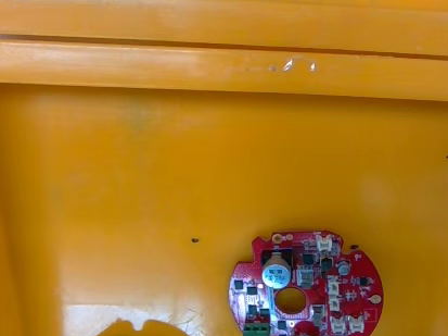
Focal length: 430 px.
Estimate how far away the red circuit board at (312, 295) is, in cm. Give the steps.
Actual span ≈ 9.1 cm
Edges: (229, 285), (382, 304)
Apparent span = √((382 - 229)² + (304 - 285)²) = 154 px
Distance from the camera = focal length × actual span / apparent span = 430 × 9.1 / 154 = 25.4 cm
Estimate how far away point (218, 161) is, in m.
0.23
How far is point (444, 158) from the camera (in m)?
0.24
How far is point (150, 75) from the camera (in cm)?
15.4
